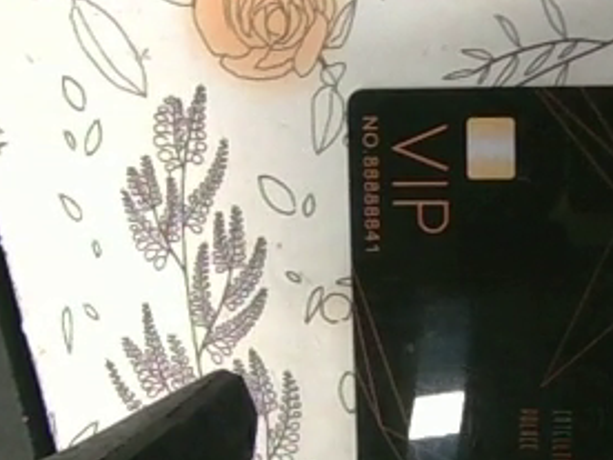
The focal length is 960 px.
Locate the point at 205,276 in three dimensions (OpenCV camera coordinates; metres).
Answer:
(-0.018, 0.009, 0.190)

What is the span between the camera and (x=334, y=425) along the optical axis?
0.616 ft

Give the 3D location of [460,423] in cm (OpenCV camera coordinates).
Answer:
(2.9, 3.6, 17.8)

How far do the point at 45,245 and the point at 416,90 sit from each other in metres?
0.078

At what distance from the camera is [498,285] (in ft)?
0.567

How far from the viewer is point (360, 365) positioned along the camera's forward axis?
183 millimetres

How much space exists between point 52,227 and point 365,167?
0.062 meters

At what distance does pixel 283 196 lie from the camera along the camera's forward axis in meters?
0.184

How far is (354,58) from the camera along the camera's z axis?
0.176m

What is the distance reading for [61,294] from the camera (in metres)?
0.200

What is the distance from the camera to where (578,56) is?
0.538 feet

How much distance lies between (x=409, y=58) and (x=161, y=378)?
79mm

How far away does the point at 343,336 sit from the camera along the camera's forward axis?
18.4 cm

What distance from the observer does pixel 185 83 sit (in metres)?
0.186

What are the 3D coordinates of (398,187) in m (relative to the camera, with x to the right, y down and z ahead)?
(0.017, -0.008, 0.176)

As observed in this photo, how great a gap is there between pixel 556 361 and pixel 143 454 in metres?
0.086

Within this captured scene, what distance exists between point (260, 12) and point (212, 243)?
0.044m

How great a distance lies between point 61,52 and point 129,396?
0.218 feet
